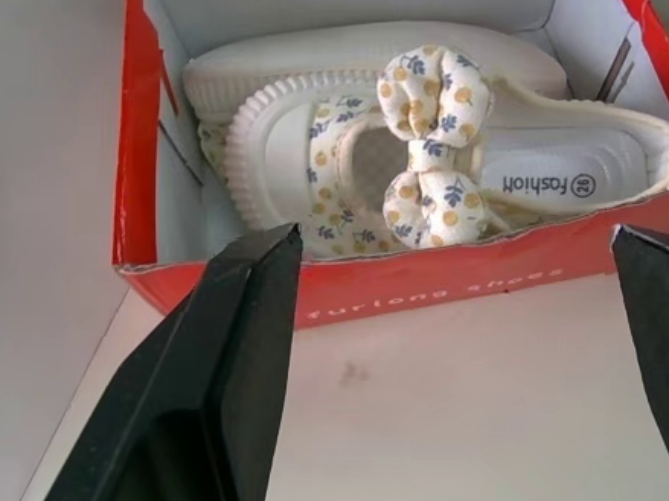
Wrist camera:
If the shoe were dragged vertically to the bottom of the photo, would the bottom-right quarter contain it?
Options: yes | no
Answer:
yes
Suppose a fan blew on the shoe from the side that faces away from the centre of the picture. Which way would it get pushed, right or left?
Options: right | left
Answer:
left
